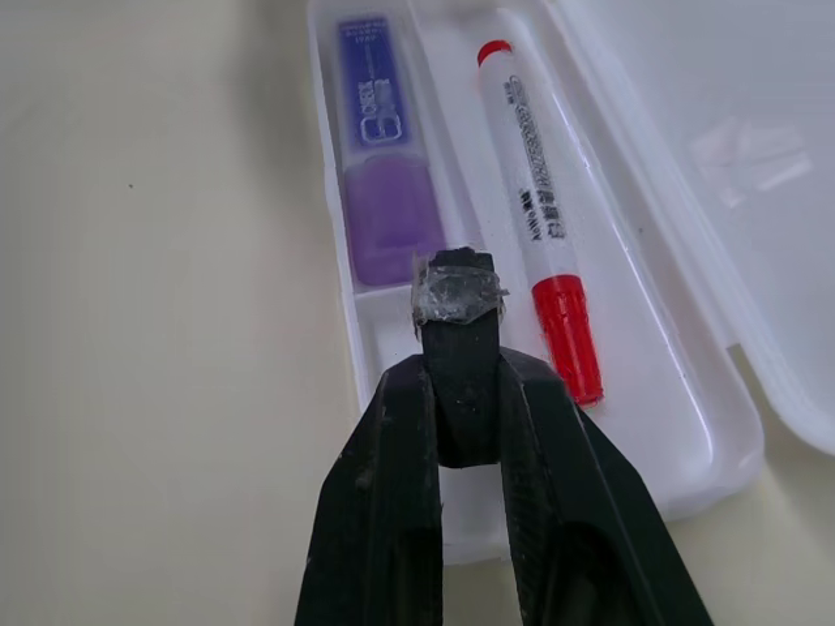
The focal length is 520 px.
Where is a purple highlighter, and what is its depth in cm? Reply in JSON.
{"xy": [393, 218], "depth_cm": 15.9}
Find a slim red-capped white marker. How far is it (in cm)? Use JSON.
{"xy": [557, 292], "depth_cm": 14.8}
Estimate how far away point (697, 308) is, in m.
0.15
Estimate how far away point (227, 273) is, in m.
0.17
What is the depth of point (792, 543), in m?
0.13
